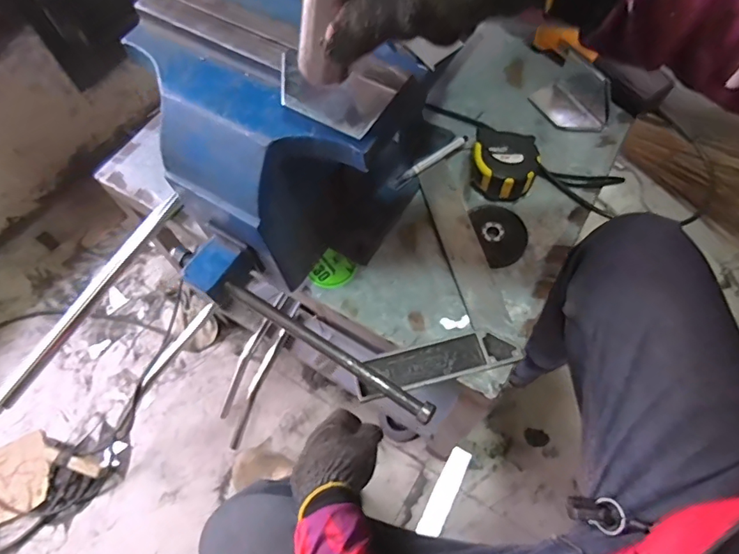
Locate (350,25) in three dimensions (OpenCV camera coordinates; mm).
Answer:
(-11, -147, 281)

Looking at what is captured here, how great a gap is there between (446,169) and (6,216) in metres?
1.181

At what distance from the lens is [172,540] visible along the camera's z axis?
937 millimetres

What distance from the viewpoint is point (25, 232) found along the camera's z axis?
123.6cm

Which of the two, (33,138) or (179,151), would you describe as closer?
(179,151)

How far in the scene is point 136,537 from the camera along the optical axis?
3.098 ft

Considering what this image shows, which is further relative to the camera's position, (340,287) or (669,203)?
(669,203)

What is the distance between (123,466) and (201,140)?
871 mm

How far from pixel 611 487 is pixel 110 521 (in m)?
0.941

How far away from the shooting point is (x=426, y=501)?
0.962 m

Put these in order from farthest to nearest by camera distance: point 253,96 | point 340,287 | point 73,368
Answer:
point 73,368
point 340,287
point 253,96

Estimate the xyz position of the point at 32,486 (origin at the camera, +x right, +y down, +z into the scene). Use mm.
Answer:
(-686, 426, 981)

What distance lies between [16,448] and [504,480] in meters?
1.027

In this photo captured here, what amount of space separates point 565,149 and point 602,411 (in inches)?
13.92

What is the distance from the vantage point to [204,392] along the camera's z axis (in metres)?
1.064

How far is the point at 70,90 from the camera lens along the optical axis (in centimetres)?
118.9

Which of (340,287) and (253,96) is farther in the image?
(340,287)

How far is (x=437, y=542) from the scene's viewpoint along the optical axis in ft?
1.719

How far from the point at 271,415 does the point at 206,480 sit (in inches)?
6.95

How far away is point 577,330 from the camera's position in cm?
53.1

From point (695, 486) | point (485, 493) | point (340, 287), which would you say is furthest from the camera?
point (485, 493)

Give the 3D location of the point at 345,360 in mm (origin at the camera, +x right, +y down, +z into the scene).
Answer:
(-23, 80, 460)

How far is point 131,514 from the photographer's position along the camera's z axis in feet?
3.156
